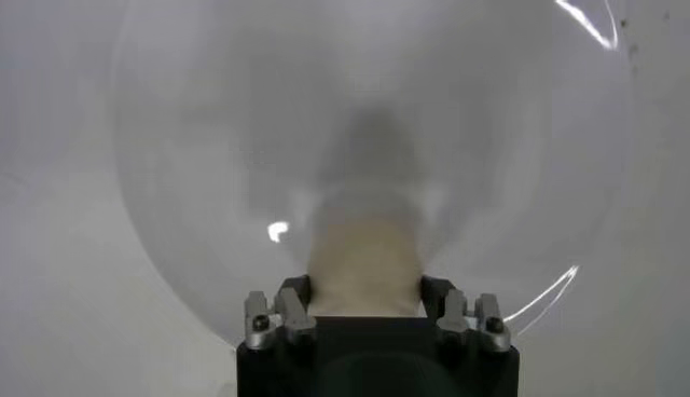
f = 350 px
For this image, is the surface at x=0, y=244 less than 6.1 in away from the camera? no
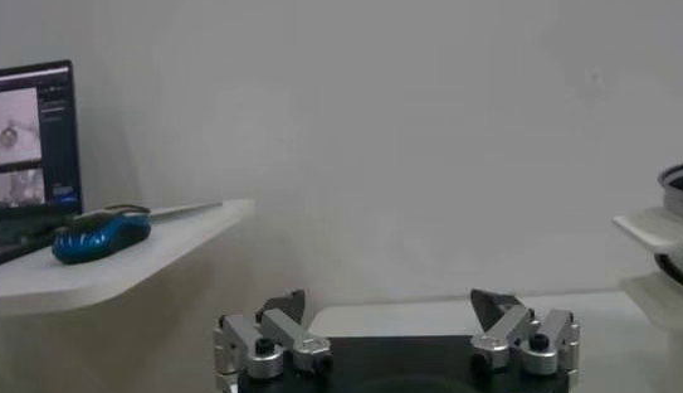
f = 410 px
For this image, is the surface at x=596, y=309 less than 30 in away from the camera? yes
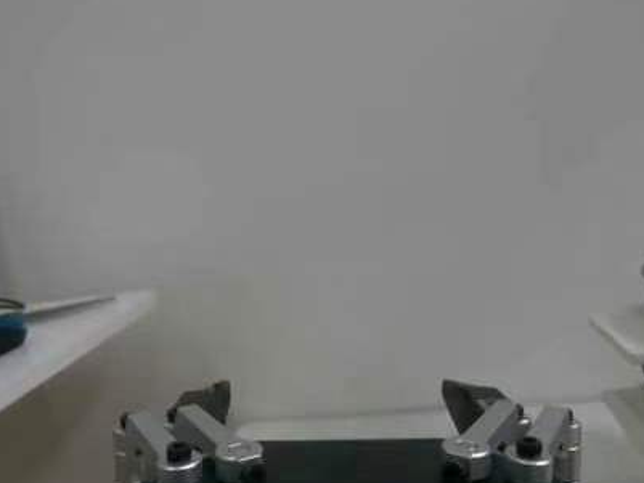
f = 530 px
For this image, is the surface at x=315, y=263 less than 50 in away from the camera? yes
